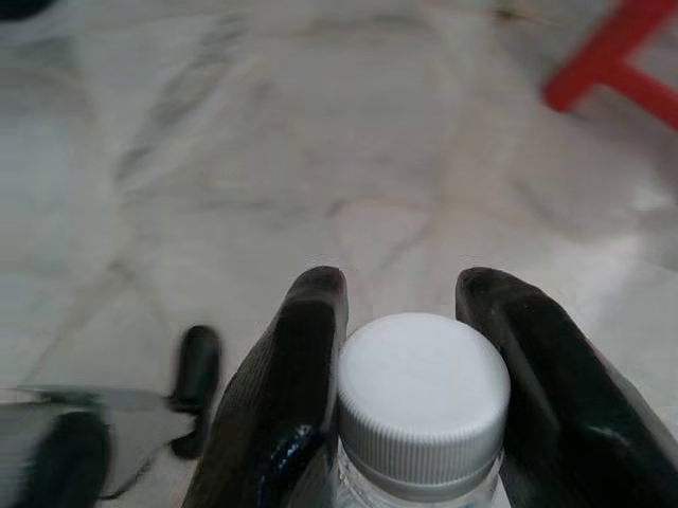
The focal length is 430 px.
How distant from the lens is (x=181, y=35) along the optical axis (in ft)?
2.786

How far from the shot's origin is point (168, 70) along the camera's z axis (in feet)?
2.747

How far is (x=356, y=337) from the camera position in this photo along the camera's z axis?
0.074 metres

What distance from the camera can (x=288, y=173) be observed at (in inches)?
31.03

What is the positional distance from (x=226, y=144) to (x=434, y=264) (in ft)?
1.443

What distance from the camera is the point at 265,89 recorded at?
82.0 cm

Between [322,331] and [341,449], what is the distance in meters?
0.019

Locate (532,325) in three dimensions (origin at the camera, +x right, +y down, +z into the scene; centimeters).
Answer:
(3.0, 1.2, 6.7)

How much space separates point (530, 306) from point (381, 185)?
720 millimetres

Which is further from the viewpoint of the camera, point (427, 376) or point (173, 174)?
point (173, 174)

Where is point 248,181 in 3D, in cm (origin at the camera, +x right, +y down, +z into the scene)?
(-16.5, -12.7, 78.8)

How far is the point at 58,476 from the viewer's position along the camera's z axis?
25.8 cm

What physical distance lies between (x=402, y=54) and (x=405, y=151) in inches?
7.84

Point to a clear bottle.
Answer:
(423, 398)

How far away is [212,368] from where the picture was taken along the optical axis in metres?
0.662

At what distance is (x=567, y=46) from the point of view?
0.832m

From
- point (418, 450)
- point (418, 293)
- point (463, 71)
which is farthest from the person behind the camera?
point (463, 71)

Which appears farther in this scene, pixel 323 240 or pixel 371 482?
pixel 323 240
